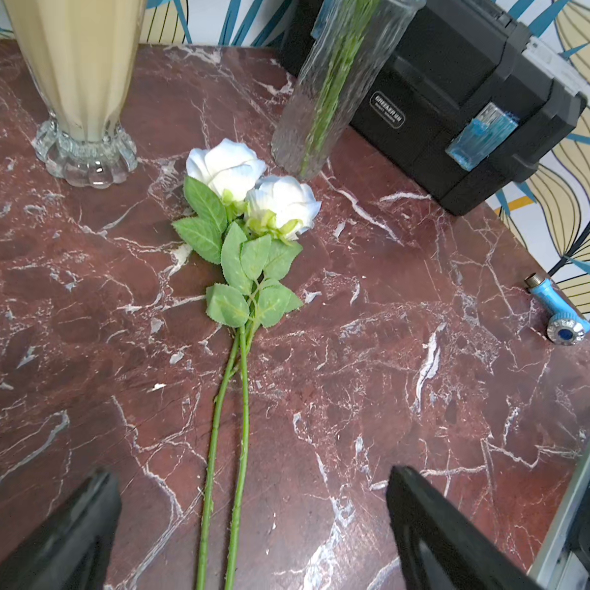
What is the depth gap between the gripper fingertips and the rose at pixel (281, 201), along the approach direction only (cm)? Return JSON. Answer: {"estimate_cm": 26.8}
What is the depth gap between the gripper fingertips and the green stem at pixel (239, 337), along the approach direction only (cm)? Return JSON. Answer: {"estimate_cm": 18.5}
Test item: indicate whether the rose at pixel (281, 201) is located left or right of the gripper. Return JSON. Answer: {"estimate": "right"}
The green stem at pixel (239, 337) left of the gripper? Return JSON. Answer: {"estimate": true}
